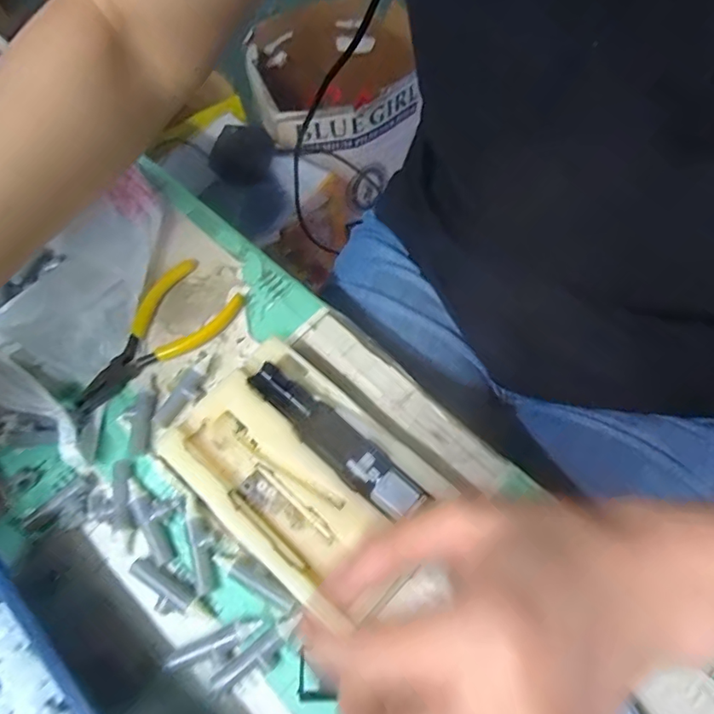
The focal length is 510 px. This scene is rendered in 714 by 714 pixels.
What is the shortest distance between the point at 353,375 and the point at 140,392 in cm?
12.9

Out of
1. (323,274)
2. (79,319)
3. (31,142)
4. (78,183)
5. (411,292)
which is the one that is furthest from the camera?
(323,274)

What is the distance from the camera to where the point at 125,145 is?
10.97 inches

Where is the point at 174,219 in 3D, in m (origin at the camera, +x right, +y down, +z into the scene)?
(-0.128, -0.096, 0.357)

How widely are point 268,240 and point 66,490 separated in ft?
1.529

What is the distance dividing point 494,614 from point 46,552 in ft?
0.821

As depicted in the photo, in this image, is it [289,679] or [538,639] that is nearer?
[538,639]

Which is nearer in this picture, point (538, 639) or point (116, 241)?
point (538, 639)

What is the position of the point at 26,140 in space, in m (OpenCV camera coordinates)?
(-0.153, -0.100, 0.236)

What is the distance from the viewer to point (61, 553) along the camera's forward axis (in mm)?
275

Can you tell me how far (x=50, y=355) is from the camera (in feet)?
0.963

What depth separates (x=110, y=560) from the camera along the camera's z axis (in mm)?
264

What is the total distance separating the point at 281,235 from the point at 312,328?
0.404 metres

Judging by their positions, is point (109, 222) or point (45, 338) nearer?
point (45, 338)

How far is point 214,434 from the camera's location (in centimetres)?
28.0

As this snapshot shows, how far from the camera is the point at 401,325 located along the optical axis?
369 mm

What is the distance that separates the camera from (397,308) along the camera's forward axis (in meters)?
0.374

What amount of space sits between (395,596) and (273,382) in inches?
6.24

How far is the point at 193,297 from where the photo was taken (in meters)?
0.337

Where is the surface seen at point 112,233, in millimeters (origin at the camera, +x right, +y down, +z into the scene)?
(-156, -78, 324)

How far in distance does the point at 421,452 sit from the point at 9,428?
242mm

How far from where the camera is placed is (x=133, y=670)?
243 mm

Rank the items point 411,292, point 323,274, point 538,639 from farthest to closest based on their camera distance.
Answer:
1. point 323,274
2. point 411,292
3. point 538,639
